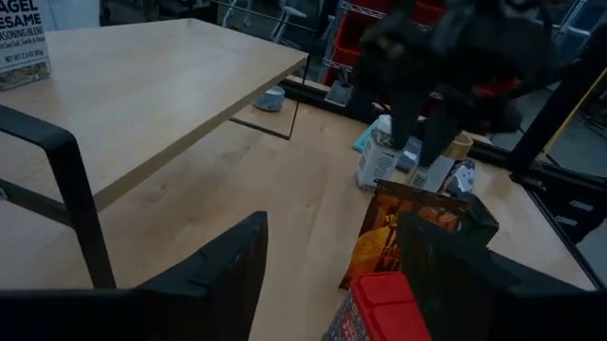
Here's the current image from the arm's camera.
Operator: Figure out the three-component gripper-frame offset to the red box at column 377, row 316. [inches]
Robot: 1.4 in to the right / 3.8 in down / 2.1 in forward.
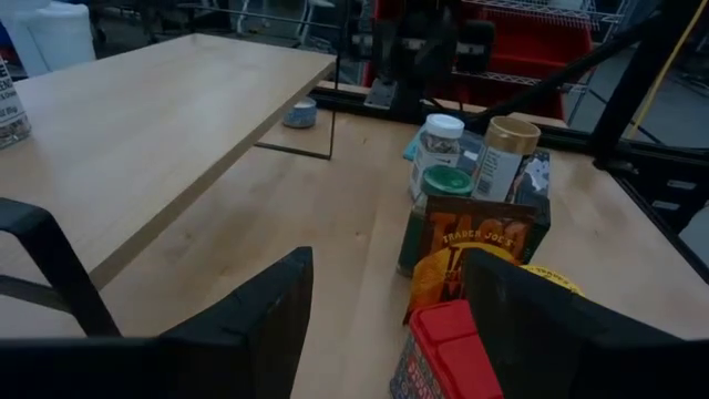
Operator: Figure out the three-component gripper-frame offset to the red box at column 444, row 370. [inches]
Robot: 1.4 in to the right / 3.7 in down / 2.0 in forward.
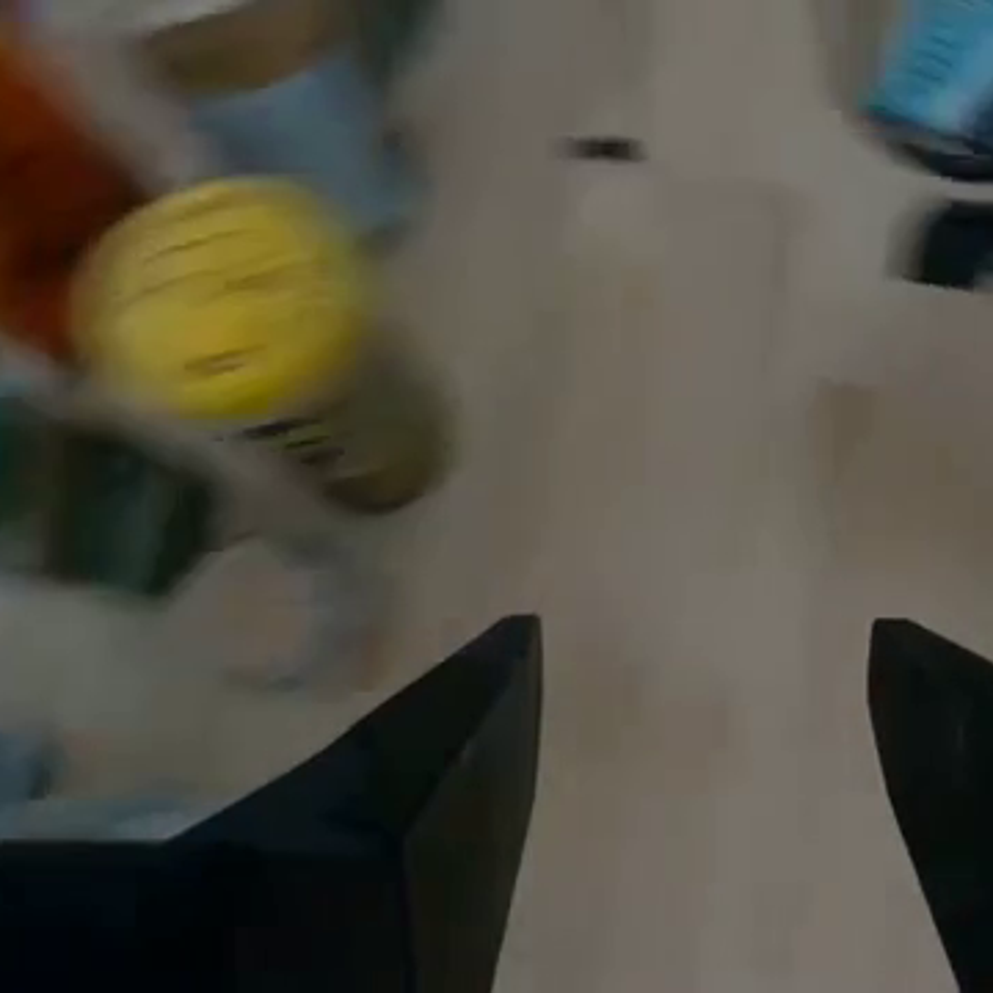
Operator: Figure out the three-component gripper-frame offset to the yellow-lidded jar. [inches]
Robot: 3.4 in to the left / 1.4 in up / 2.8 in forward.
